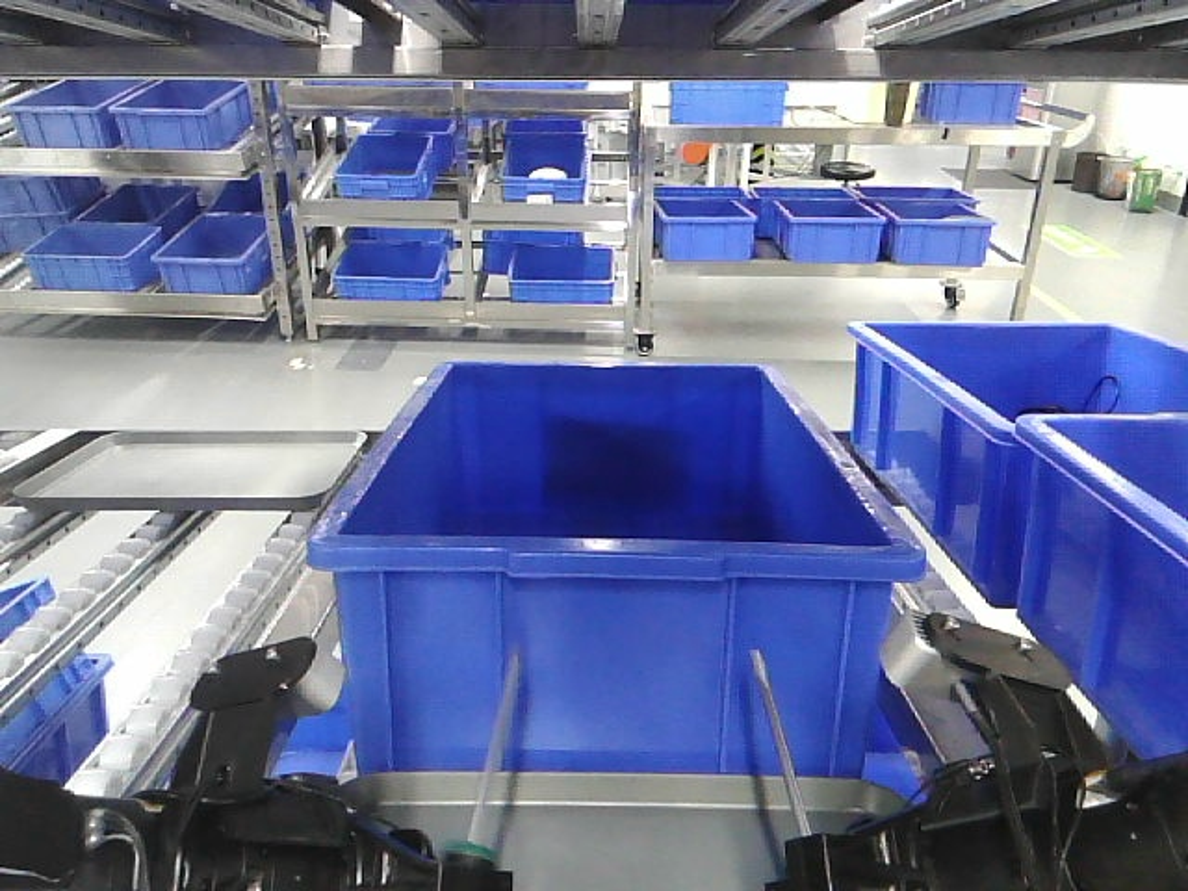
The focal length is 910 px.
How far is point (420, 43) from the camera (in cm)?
102.2
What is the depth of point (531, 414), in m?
0.969
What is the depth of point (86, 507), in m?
0.999
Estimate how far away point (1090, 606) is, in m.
0.640
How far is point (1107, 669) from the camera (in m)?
0.631
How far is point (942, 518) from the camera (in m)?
0.922
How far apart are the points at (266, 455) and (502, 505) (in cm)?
37.6
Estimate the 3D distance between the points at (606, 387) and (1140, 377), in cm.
67.0
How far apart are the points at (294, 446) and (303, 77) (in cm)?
46.5
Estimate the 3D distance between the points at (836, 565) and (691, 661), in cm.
10.7
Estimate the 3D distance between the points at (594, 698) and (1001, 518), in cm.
43.4
